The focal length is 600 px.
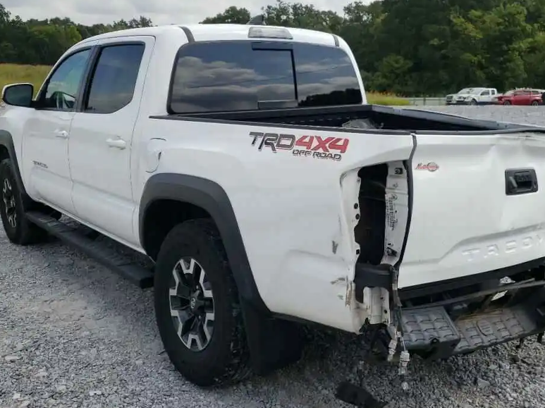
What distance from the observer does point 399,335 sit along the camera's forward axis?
241cm

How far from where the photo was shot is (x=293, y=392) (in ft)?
10.7

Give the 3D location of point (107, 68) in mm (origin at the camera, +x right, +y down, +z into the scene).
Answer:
(-1196, -983, 4386)

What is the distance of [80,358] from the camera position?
3741 millimetres

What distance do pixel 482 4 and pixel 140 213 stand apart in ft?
266

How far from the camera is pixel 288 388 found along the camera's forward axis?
3315mm

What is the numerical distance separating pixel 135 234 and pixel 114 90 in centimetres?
108

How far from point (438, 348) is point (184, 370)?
1.47m

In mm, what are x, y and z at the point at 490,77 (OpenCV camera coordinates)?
(25012, -14518, 67206)

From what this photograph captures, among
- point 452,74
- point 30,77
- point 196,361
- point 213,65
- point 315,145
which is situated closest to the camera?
point 315,145

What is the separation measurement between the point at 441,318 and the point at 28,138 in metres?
4.34

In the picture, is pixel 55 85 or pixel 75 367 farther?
pixel 55 85

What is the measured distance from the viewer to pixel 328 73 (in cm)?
445

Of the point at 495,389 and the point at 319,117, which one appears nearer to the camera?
the point at 495,389

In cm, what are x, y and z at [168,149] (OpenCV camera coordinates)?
(-59, -31, 341)

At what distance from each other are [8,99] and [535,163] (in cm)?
449

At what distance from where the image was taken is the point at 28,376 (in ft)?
11.6

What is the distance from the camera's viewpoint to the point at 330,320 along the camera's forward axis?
2.54 m

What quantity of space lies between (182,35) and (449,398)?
106 inches

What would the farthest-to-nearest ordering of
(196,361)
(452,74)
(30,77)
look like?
(452,74), (30,77), (196,361)

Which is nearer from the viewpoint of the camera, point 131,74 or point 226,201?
point 226,201

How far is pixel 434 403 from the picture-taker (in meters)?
3.12

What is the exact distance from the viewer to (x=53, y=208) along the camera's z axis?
547 cm
